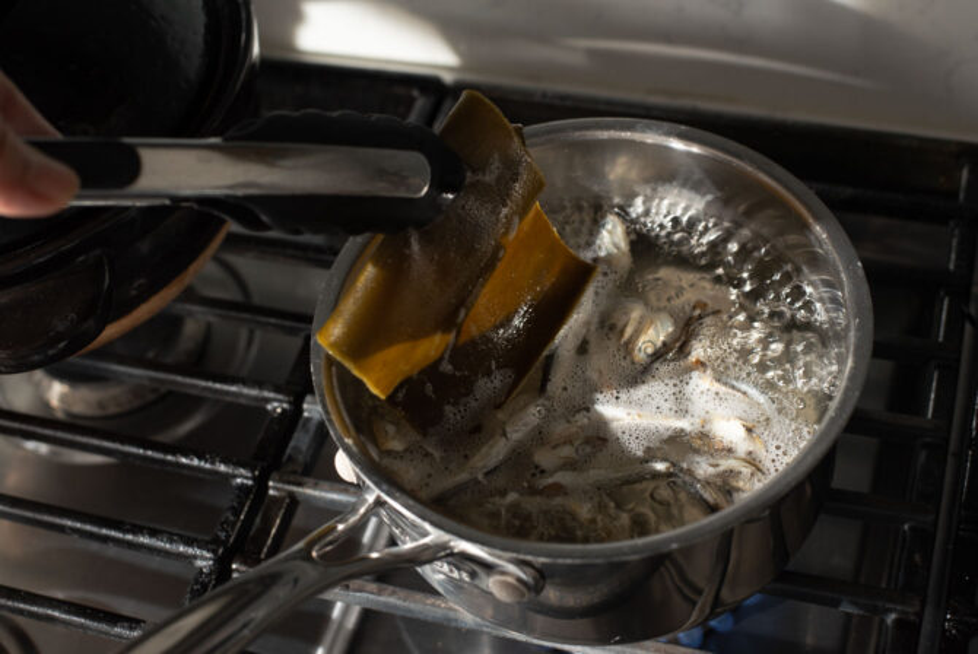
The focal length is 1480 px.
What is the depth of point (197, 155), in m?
0.47
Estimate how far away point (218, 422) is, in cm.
67.4
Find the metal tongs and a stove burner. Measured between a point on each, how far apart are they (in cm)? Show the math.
Metal tongs: at (278, 172), depth ≈ 47.9 cm
Stove burner: at (118, 391), depth ≈ 68.3 cm
Difference across the image ≈ 13.0 cm
Depth difference = 68.3 − 47.9 = 20.4 cm
Total distance = √(difference across the image² + depth difference²) = √(13.0² + 20.4²) = 24.2 cm
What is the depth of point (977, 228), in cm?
66.6
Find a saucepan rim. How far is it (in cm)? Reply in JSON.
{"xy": [701, 526], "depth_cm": 49.5}
